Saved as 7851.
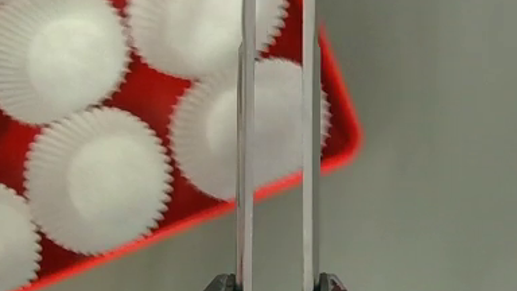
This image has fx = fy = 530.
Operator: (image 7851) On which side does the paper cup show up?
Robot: left
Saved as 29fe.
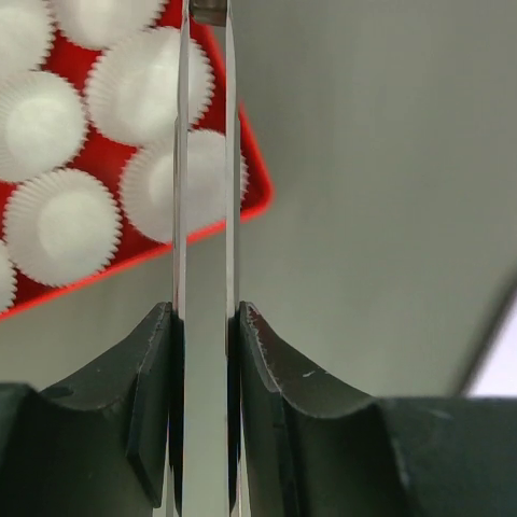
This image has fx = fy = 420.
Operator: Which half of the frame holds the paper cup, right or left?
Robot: left
